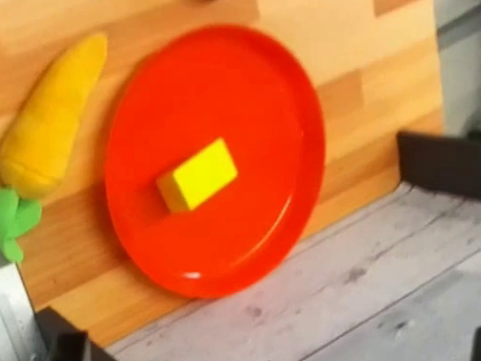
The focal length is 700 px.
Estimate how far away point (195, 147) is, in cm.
46.9
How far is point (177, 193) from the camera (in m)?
0.44
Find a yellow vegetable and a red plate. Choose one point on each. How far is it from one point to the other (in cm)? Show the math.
Yellow vegetable: pixel (51, 123), depth ≈ 39.7 cm
Red plate: pixel (264, 95), depth ≈ 48.8 cm
Difference in the image plane ≈ 13.9 cm
Depth difference = 48.8 - 39.7 = 9.1 cm
Straight-line distance = sqrt(difference in the image plane^2 + depth difference^2) = sqrt(13.9^2 + 9.1^2) = 16.6 cm
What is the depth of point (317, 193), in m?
0.52
